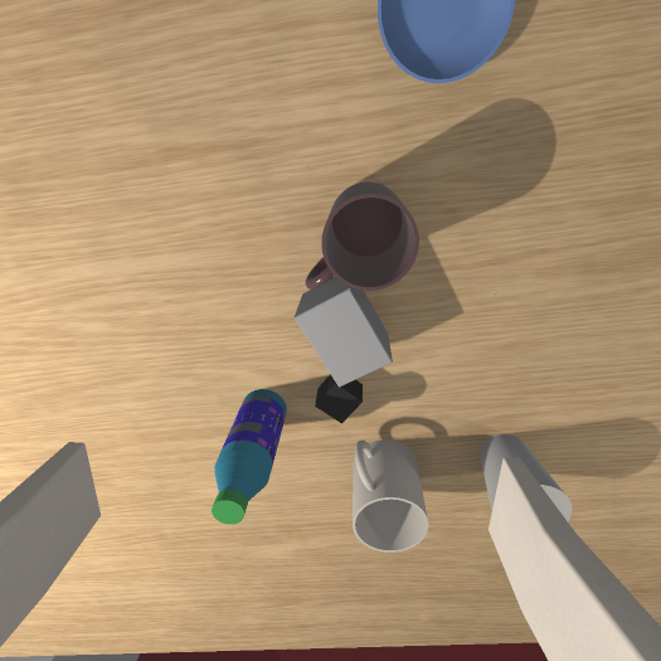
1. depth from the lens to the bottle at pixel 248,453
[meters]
The bottle at pixel 248,453 sits about 0.414 meters away.
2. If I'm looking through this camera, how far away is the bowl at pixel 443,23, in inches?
I'd estimate 14.0 inches.
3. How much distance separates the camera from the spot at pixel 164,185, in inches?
Close to 16.8 inches.
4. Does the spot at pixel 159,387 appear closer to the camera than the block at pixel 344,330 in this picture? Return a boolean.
false
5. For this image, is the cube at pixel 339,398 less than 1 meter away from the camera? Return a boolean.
true
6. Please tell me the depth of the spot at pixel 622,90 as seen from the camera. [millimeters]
371 millimeters or so.
